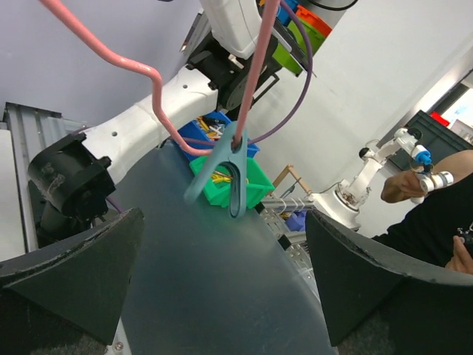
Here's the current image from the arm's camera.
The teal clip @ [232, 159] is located 4 cm from the end effector's fingertips.
